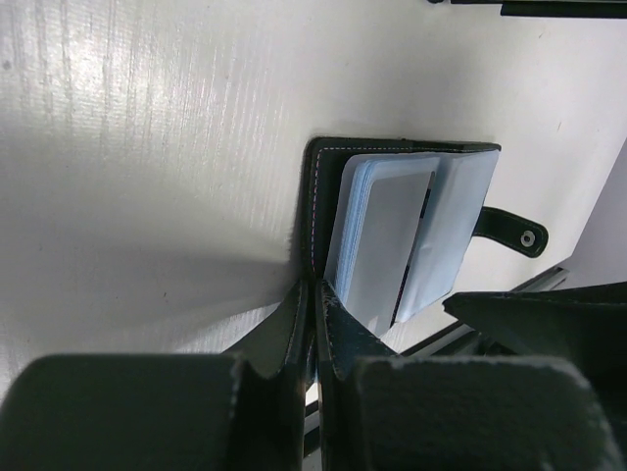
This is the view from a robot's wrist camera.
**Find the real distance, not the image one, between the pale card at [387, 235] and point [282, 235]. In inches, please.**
1.9

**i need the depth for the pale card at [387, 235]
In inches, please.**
6.3

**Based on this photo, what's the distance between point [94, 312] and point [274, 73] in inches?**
3.1

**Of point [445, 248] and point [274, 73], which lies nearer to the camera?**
point [274, 73]

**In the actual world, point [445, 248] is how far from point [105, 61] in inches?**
7.2

